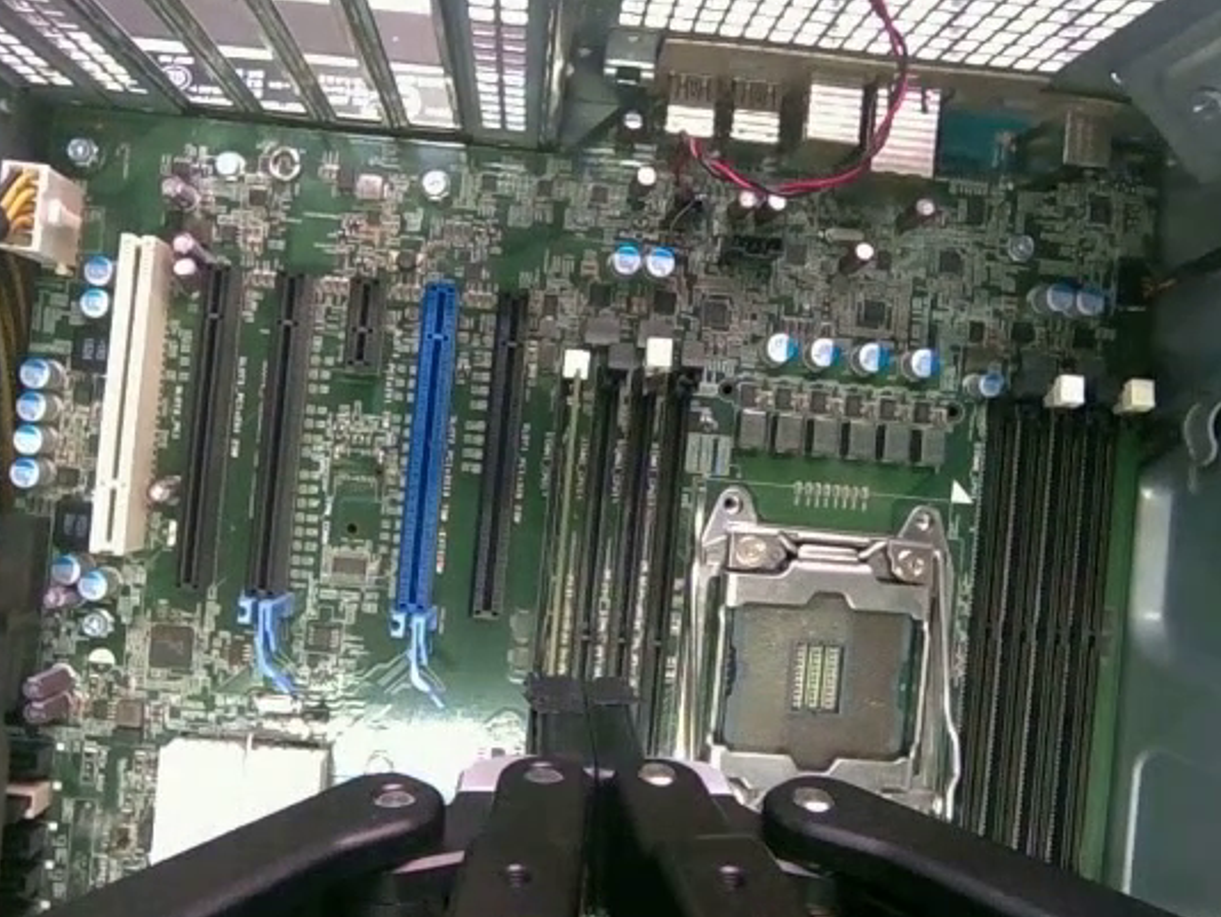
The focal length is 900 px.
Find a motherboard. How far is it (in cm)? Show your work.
Position in the image: (412, 426)
Edges: (24, 504), (976, 550)
Size in pixels = √((976 - 24)² + (550 - 504)²) = 953 px
Actual size ≈ 27.4 cm
Depth = focal length × actual size / size in pixels = 900 × 27.4 / 953 = 25.9 cm
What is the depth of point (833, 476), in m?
0.260
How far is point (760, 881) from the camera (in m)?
0.082
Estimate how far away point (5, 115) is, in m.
0.245
